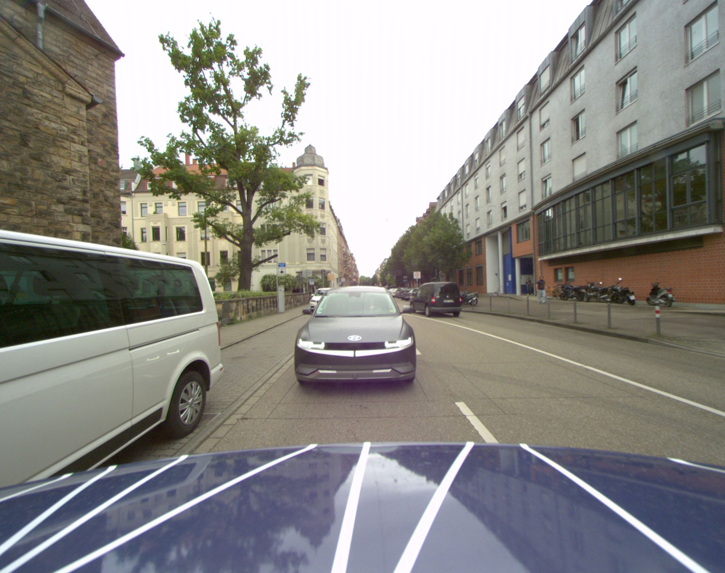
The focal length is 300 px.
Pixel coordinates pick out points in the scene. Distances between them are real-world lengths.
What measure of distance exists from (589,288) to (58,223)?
78.0 ft

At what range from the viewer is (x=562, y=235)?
66.6 ft

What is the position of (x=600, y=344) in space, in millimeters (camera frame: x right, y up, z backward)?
(6695, -1629, -8396)

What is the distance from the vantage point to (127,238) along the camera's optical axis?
53.8 ft

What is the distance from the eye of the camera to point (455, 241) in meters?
35.6

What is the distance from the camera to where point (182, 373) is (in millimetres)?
3193

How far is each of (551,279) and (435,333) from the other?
16.9 m

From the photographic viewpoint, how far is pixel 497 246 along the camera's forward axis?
3574 cm

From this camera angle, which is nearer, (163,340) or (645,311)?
(163,340)

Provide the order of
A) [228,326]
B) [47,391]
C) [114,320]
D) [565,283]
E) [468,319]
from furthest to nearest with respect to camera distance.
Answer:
[565,283] > [468,319] > [228,326] > [114,320] > [47,391]

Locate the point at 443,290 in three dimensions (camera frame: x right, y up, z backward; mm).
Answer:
(3978, -212, -14719)

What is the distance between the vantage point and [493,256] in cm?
3575

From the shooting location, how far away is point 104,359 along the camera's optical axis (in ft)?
7.53

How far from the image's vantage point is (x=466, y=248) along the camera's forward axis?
3839 cm

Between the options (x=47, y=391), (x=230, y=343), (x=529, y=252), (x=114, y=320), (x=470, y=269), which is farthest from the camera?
(x=470, y=269)

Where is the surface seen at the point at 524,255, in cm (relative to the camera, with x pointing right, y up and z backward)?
(1458, 279, -2707)

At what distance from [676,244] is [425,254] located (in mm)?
30917

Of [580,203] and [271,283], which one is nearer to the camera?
[580,203]

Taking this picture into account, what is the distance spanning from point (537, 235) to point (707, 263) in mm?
12925

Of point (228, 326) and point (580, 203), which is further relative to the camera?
point (580, 203)

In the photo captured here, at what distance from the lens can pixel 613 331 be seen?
9616 mm

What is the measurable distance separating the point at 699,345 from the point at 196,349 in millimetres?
10946

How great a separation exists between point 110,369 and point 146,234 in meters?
51.3
